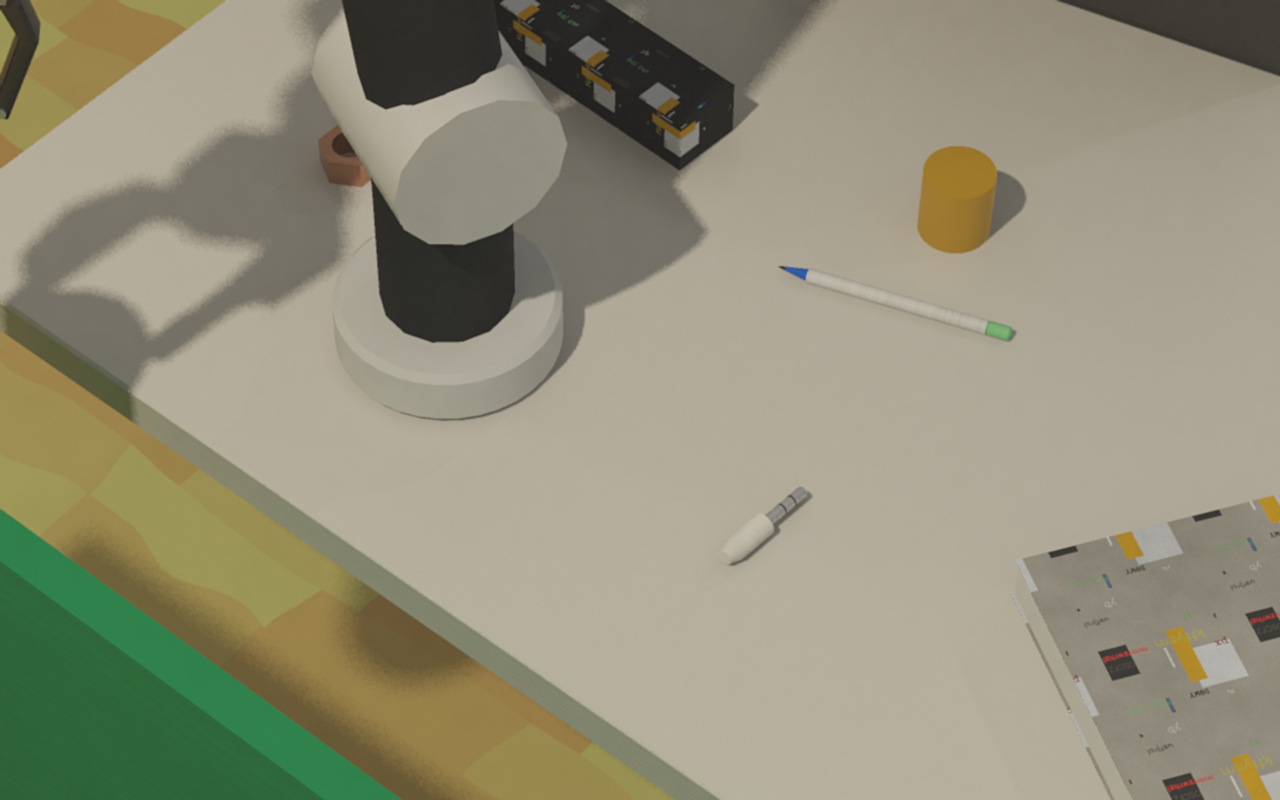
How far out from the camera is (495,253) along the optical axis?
169.7 centimetres

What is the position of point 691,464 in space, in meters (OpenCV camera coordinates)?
(0.027, 0.034, 1.724)

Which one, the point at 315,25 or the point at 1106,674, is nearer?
the point at 1106,674

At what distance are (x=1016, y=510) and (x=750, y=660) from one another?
0.169 meters

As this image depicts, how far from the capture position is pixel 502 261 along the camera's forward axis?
170.8cm

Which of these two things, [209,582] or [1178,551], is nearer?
[1178,551]

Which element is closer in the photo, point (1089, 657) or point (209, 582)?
point (1089, 657)

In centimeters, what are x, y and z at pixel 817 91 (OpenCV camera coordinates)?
(10.2, -17.8, 190.5)

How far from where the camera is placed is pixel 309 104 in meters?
1.893

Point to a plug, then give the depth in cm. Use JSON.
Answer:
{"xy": [757, 529], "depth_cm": 168.1}

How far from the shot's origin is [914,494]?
171.2 centimetres

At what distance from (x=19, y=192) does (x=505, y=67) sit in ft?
1.202

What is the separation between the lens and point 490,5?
5.204ft

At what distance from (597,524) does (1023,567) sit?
0.219 meters

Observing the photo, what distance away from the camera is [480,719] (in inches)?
95.29

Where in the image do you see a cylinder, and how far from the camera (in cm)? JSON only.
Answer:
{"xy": [956, 199], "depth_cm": 179.1}

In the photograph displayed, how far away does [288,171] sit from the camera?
1.858m

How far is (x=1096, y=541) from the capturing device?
1659 mm

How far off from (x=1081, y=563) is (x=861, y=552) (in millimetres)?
114
